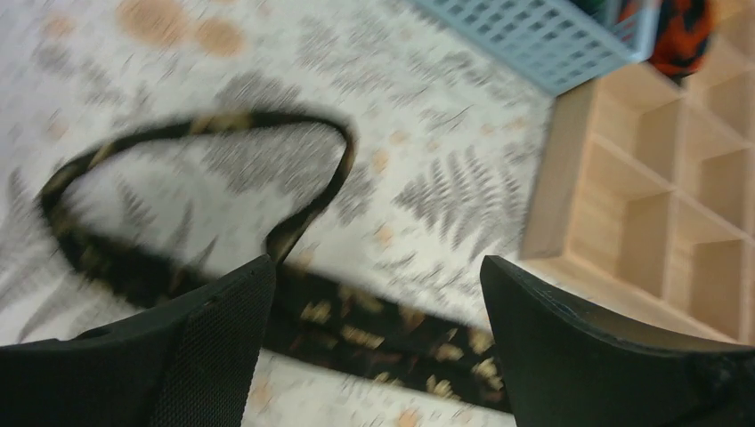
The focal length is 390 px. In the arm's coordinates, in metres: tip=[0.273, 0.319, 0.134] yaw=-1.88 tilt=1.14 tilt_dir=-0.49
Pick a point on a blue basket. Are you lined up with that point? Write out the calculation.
Blue basket: pixel (539, 35)
Going straight down, the gripper lands at: (314, 284)
Gap right in the picture ≈ 0.166 m
Gap up in the picture ≈ 0.203 m
Picture right, in the arm's axes = (cos(yaw), sin(yaw)) = (cos(-1.88), sin(-1.88)) = (-0.304, -0.953)
Picture up, in the arm's axes = (-sin(yaw), cos(yaw)) = (0.953, -0.304)
Move = gap right · picture right + gap up · picture up = 0.166 · (-0.304, -0.953) + 0.203 · (0.953, -0.304) = (0.143, -0.220) m
Goal = tip + move = (0.273, 0.319) + (0.143, -0.220) = (0.416, 0.099) m
Distance to move = √(0.143² + (-0.220)²) = 0.262 m
Lined up (within 0.02 m)? 0.262 ≥ 0.02, so no
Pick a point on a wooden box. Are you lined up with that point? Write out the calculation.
Wooden box: pixel (640, 230)
Going straight down, the gripper lands at: (314, 284)
Gap right in the picture ≈ 0.303 m
Gap up in the picture ≈ 0.055 m
Picture right, in the arm's axes = (cos(yaw), sin(yaw)) = (cos(-1.88), sin(-1.88)) = (-0.304, -0.953)
Picture up, in the arm's axes = (-sin(yaw), cos(yaw)) = (0.953, -0.304)
Move = gap right · picture right + gap up · picture up = 0.303 · (-0.304, -0.953) + 0.055 · (0.953, -0.304) = (-0.040, -0.305) m
Goal = tip + move = (0.273, 0.319) + (-0.040, -0.305) = (0.233, 0.014) m
Distance to move = √((-0.040)² + (-0.305)²) = 0.308 m
Lined up (within 0.02 m)? 0.308 ≥ 0.02, so no
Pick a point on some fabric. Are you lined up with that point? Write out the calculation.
Fabric: pixel (449, 115)
Going straight down, the gripper lands at: (314, 284)
Gap right in the picture ≈ 0.110 m
Gap up in the picture ≈ 0.145 m
Picture right, in the arm's axes = (cos(yaw), sin(yaw)) = (cos(-1.88), sin(-1.88)) = (-0.304, -0.953)
Picture up, in the arm's axes = (-sin(yaw), cos(yaw)) = (0.953, -0.304)
Move = gap right · picture right + gap up · picture up = 0.110 · (-0.304, -0.953) + 0.145 · (0.953, -0.304) = (0.105, -0.149) m
Goal = tip + move = (0.273, 0.319) + (0.105, -0.149) = (0.378, 0.170) m
Distance to move = √(0.105² + (-0.149)²) = 0.182 m
Lined up (within 0.02 m)? 0.182 ≥ 0.02, so no
